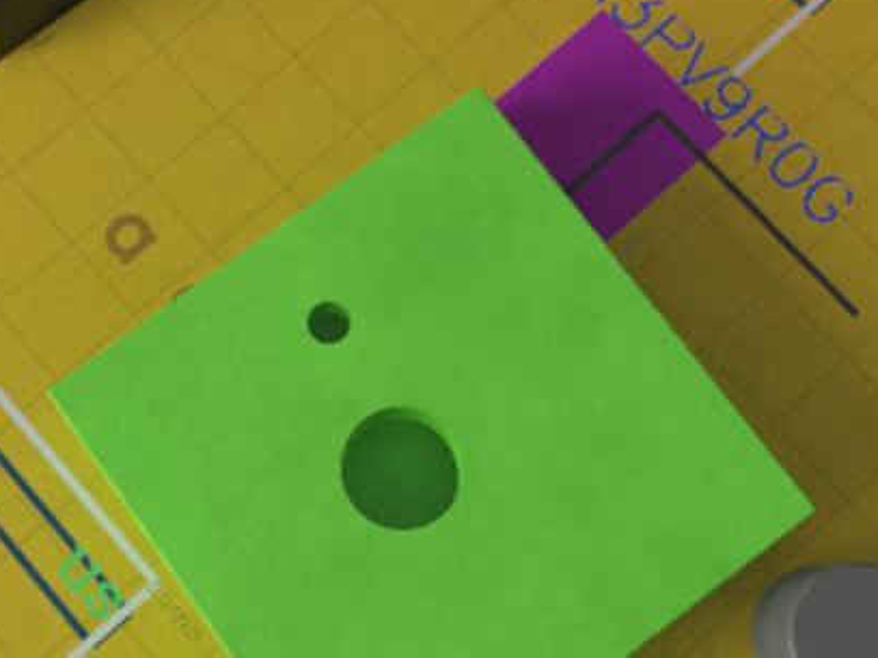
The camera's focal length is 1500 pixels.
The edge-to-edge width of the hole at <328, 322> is 1.0 cm.
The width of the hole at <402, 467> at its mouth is 2.7 cm.
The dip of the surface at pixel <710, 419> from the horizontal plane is 0°.
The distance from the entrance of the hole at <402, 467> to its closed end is 2.3 cm.
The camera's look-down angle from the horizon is 79°.
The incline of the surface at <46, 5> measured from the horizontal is 90°.
